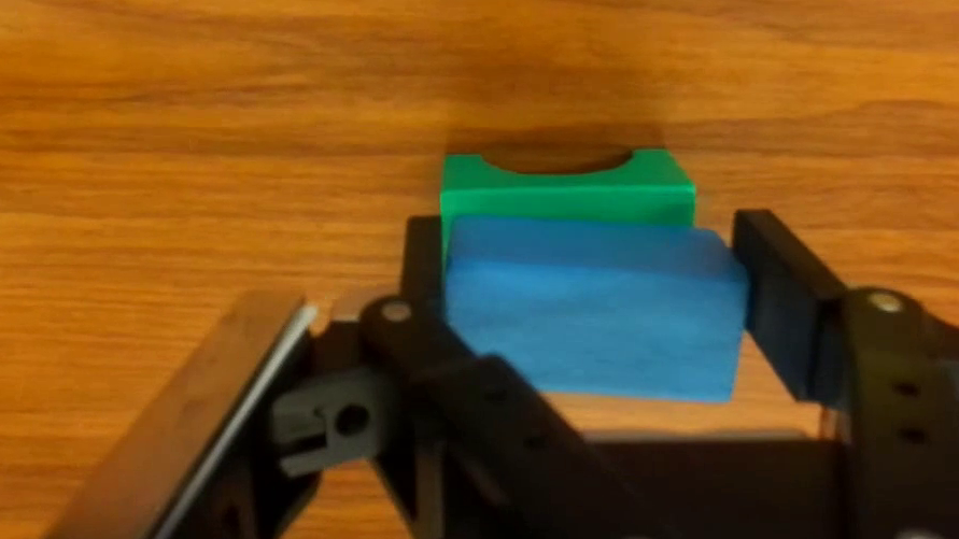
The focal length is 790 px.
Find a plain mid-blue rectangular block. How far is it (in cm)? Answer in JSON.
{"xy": [604, 302], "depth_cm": 16.0}
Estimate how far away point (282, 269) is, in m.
0.230
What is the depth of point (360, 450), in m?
0.118
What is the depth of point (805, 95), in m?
0.207
